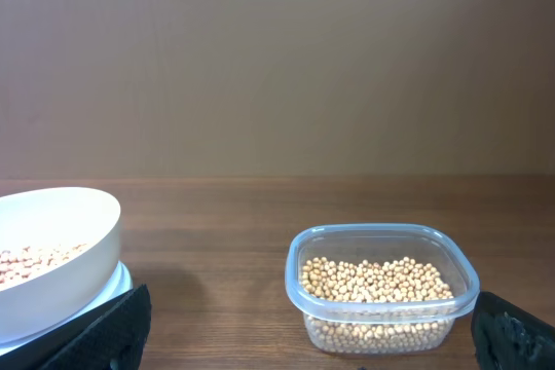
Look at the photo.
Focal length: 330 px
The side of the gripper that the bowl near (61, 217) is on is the left.
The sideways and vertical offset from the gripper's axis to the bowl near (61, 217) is 0.270 metres left and 0.107 metres down.
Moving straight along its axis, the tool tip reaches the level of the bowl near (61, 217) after 0.232 metres.
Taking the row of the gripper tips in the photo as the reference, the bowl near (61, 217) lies above it.
